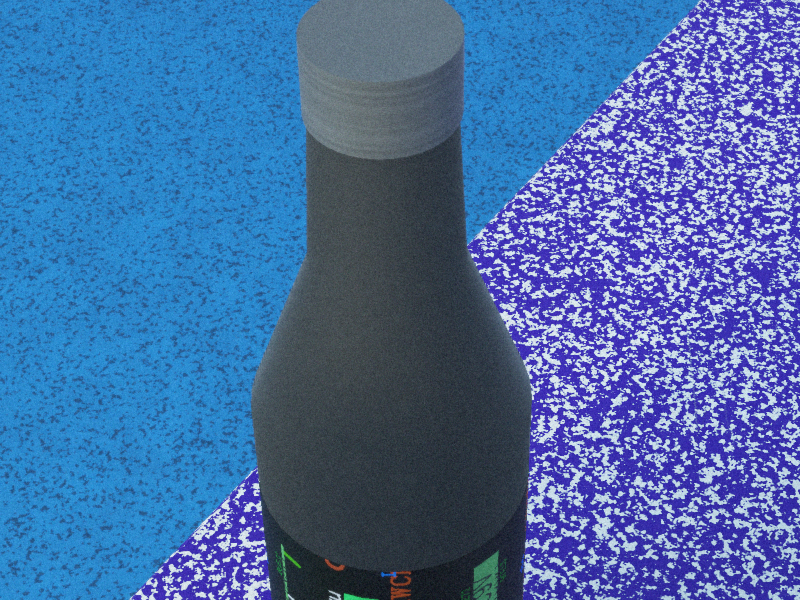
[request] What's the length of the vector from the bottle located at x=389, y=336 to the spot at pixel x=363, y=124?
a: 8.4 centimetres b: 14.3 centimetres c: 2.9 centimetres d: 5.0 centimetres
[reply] d
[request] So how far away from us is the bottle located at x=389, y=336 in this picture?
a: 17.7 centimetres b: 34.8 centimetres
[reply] b
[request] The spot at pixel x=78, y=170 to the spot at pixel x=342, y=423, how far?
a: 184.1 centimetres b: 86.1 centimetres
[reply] a
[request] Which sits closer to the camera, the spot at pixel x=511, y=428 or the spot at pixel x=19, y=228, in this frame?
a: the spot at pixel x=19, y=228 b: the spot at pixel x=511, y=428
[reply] b
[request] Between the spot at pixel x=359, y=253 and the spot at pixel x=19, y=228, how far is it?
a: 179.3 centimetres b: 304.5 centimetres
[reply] a
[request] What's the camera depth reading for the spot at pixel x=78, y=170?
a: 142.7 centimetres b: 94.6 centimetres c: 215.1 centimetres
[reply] c
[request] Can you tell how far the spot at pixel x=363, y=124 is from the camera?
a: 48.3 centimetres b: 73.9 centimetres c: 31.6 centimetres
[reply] c
